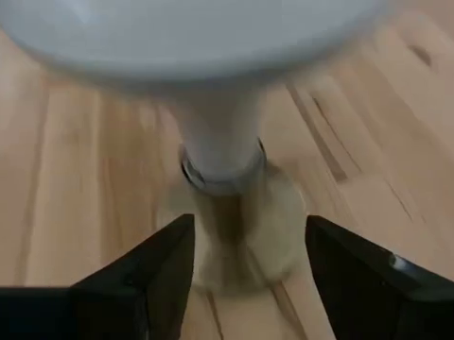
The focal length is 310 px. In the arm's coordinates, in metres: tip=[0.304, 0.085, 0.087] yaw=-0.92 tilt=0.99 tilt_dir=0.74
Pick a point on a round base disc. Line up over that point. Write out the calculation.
Round base disc: at (241, 265)
Where the gripper would land: (261, 291)
Error right in the image ≈ -0.011 m
Error up in the image ≈ 0.016 m
Image right, in the arm's axes = (cos(yaw), sin(yaw)) = (cos(-0.92), sin(-0.92)) = (0.606, -0.796)
Image up, in the arm's axes = (-sin(yaw), cos(yaw)) = (0.796, 0.606)
Move = error right × image right + error up × image up = -0.011 × (0.606, -0.796) + 0.016 × (0.796, 0.606) = (0.006, 0.018) m
New position = tip + move = (0.304, 0.085) + (0.006, 0.018) = (0.310, 0.103) m
Length of the move = √(0.006² + 0.018²) = 0.019 m
Lined up before the move (within 0.02 m)? 0.019 < 0.02, so yes
